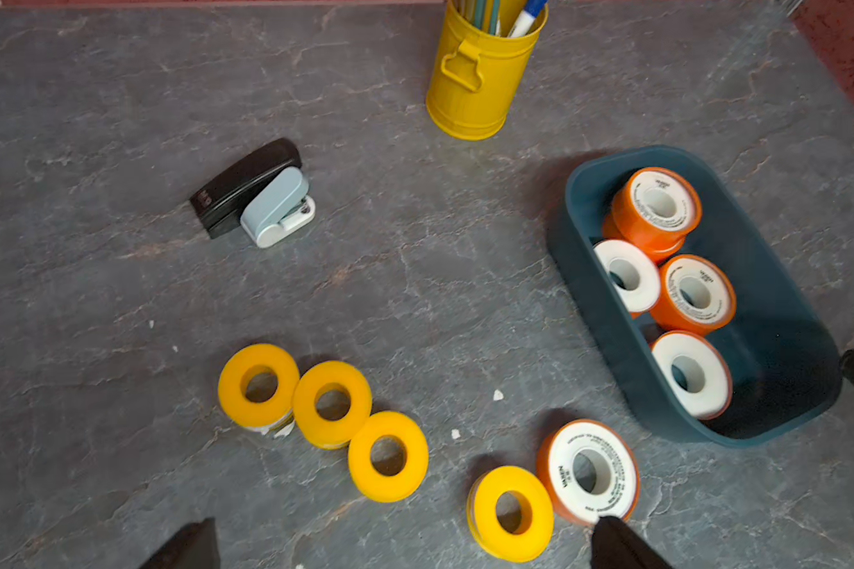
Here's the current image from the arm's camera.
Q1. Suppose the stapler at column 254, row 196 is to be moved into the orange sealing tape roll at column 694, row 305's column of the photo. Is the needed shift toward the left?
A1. no

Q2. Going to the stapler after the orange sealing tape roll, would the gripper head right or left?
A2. left

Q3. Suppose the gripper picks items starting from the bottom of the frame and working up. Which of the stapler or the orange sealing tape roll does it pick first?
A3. the orange sealing tape roll

